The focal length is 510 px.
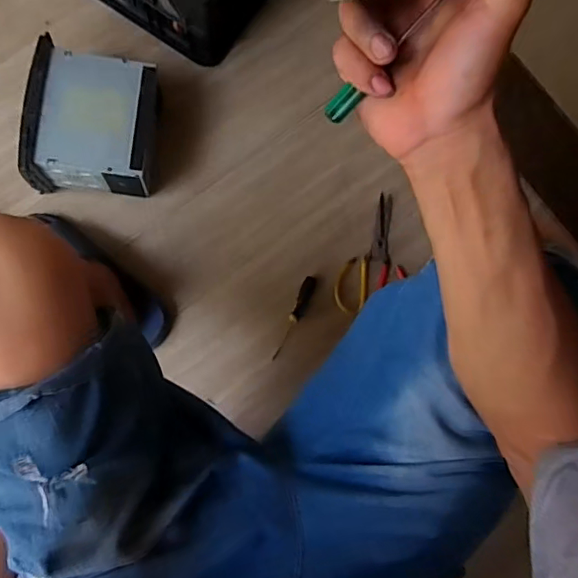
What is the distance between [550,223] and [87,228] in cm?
80.0

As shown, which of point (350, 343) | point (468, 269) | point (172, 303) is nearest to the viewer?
point (468, 269)

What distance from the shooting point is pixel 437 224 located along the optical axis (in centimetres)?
33.0

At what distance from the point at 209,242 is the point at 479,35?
0.658 metres

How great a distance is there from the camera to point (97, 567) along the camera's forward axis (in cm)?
38.2

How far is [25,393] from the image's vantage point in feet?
1.121

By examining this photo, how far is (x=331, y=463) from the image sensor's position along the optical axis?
18.71 inches

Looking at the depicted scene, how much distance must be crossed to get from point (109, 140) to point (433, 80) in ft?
1.943

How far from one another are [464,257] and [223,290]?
1.926ft

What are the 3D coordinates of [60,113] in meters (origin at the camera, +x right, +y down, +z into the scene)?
(-0.331, -0.254, 0.744)

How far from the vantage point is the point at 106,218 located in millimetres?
841

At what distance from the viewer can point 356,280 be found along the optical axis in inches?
34.13

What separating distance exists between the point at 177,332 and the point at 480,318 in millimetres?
584

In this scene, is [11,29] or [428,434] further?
[11,29]

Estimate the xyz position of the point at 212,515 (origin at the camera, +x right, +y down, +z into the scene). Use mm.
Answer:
(-67, 200, 449)

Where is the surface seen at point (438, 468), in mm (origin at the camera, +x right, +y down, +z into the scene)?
(122, 146, 415)

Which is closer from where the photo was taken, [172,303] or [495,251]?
[495,251]

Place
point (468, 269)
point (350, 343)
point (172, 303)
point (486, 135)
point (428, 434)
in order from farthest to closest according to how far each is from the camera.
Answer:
point (172, 303), point (350, 343), point (428, 434), point (468, 269), point (486, 135)

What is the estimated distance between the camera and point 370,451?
45.5cm

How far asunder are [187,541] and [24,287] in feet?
0.819

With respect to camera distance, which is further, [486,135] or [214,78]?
[214,78]

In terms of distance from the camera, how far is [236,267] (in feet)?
2.881

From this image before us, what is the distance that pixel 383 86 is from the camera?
298mm
